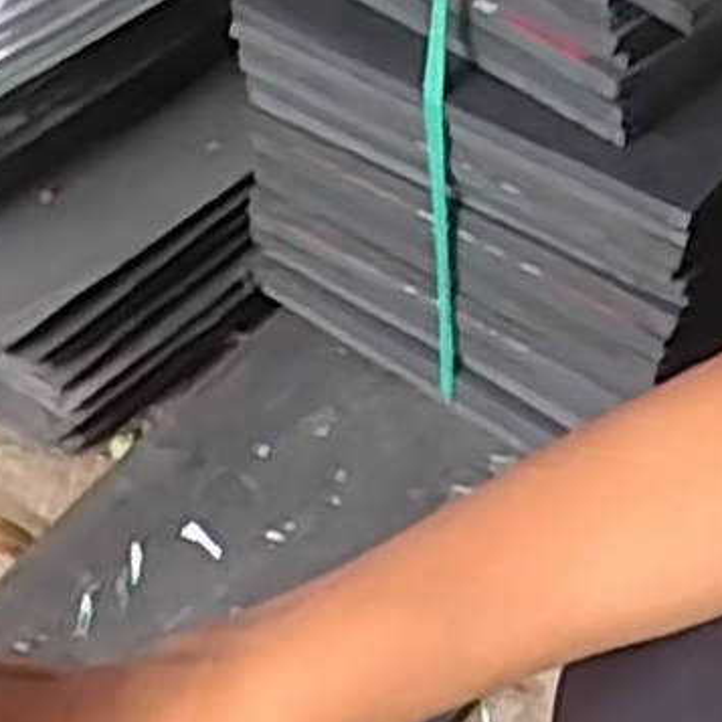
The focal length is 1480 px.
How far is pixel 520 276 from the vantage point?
0.77m

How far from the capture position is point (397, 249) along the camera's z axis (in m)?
0.83

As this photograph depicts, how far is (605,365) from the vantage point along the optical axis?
76.8cm

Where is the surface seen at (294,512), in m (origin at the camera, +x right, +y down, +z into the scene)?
(-0.036, 0.083, 0.840)

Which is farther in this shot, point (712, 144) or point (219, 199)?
point (219, 199)

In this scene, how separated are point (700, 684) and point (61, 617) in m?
0.53

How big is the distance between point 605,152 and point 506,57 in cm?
7.3

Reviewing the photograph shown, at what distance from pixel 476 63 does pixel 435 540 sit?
43.9 cm

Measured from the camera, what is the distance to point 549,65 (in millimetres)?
691

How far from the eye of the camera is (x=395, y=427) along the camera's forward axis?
0.87 metres

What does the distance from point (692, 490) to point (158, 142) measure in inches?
27.01

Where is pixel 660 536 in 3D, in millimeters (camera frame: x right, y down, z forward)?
(66, 39, 330)

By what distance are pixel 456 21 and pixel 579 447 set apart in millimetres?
420

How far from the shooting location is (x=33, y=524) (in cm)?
91.6

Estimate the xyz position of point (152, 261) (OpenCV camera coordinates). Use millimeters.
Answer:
(-124, -60, 895)

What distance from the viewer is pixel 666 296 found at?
708 millimetres

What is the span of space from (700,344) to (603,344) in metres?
0.37

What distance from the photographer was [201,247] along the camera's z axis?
2.986 ft

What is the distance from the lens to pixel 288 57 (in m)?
0.78

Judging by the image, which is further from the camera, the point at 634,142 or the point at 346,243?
the point at 346,243
